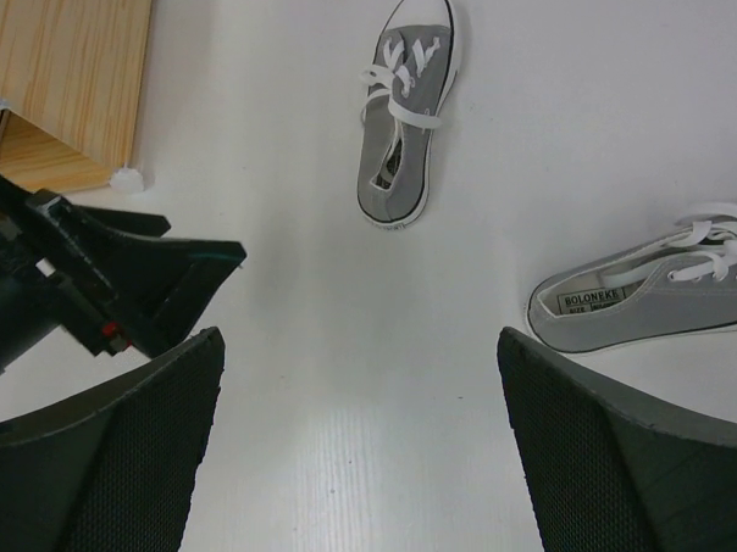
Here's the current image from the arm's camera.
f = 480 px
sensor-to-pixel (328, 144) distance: 49.8 cm
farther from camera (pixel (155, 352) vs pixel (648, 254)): pixel (648, 254)
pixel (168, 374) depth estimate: 10.7 cm
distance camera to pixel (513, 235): 42.4 cm
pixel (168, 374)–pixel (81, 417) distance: 2.7 cm
